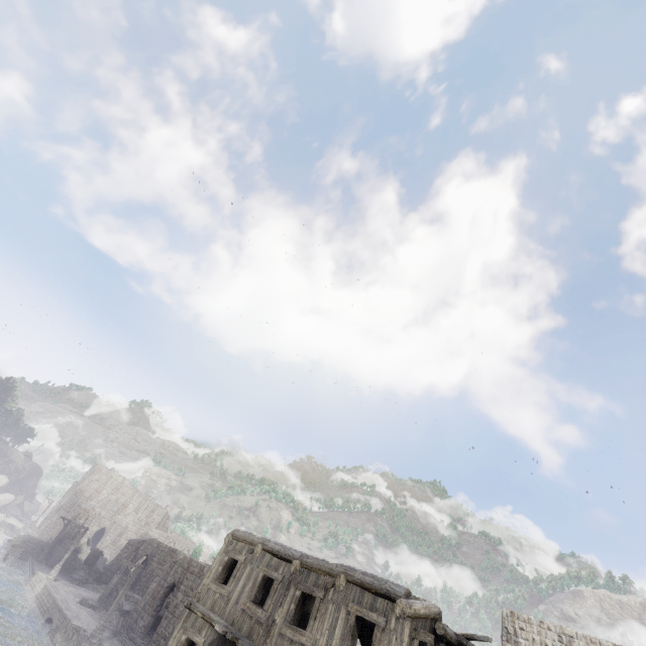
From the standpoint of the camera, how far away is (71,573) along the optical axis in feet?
131

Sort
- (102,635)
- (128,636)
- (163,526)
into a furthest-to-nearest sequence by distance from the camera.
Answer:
(163,526) > (128,636) > (102,635)

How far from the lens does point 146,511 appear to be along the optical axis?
72.1 meters

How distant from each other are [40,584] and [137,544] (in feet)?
55.9

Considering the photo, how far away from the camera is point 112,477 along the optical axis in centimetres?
6244

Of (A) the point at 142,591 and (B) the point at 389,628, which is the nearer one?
(B) the point at 389,628

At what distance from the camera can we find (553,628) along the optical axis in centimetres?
1884

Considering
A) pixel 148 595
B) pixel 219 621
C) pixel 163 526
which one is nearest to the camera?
pixel 219 621

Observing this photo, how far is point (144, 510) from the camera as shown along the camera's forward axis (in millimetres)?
71500

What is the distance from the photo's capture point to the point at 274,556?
1313 centimetres

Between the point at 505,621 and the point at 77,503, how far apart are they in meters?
60.1

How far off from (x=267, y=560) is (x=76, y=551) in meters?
56.1

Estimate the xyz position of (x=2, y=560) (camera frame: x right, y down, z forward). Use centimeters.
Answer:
(-3972, 2946, 4003)

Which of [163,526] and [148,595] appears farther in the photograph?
[163,526]

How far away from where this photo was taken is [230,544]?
14.7m

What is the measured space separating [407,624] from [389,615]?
1.81ft

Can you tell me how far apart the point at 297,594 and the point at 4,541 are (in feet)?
183

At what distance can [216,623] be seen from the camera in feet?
39.7

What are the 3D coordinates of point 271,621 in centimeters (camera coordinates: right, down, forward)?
(-182, 1042, 1128)

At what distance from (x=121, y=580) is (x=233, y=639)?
33.2m

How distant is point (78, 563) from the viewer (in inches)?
1644

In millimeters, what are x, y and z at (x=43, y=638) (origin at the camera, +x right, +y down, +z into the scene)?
(-21467, 24261, 24844)

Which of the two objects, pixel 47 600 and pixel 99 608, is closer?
pixel 47 600
